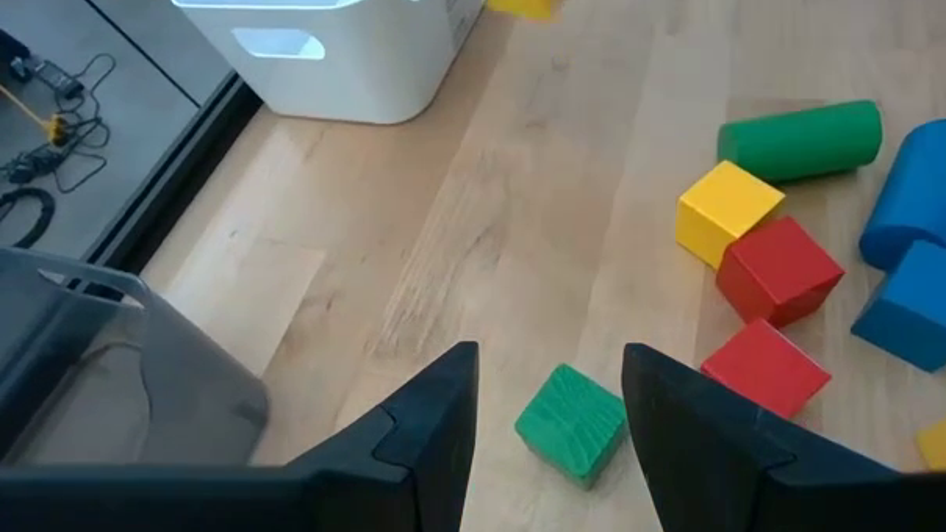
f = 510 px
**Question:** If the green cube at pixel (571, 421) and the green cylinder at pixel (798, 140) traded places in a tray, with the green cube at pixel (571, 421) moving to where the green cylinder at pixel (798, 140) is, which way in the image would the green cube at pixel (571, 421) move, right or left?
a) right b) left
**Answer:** a) right

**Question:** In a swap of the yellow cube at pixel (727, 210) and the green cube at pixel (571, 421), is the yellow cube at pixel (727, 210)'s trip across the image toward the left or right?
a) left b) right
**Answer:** a) left

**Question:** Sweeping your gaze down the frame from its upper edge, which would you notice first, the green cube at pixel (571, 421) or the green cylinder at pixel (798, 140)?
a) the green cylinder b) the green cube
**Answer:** a) the green cylinder

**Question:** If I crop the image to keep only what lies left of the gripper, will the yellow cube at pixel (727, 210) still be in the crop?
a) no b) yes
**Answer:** a) no

